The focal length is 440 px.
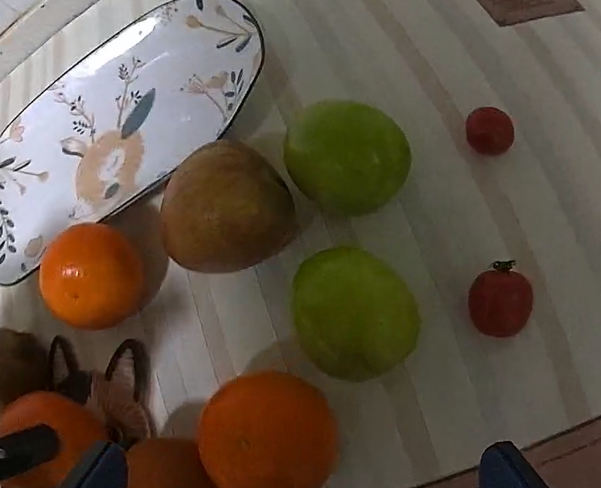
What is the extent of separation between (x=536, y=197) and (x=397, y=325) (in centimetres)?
10.9

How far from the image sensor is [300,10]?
279 millimetres

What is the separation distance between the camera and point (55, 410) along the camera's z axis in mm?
199

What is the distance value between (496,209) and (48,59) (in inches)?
16.59

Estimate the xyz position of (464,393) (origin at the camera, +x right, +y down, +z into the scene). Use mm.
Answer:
(79, 69, 188)

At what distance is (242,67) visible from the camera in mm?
256

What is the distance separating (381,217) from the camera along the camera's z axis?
0.732 ft

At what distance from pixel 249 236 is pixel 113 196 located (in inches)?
4.89

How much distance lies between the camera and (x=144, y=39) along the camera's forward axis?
0.962 feet

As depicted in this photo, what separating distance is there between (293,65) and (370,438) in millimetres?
224

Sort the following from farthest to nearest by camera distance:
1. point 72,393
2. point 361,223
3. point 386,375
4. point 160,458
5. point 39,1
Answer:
point 39,1 → point 72,393 → point 361,223 → point 386,375 → point 160,458

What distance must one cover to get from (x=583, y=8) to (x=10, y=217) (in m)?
0.455

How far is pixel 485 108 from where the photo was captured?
0.667 ft

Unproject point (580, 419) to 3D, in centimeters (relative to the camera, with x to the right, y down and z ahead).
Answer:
(13.7, 7.9, 16.8)

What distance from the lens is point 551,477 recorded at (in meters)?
0.163

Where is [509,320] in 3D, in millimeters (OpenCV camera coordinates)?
(91, 30, 172)

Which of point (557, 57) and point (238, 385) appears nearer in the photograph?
point (238, 385)

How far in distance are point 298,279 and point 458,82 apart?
151 millimetres

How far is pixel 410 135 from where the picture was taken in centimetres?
23.1

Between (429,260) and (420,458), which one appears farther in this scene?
(429,260)

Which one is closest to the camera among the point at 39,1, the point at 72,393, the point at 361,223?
the point at 361,223

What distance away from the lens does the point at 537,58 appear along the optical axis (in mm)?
223

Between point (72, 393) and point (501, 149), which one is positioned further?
point (72, 393)
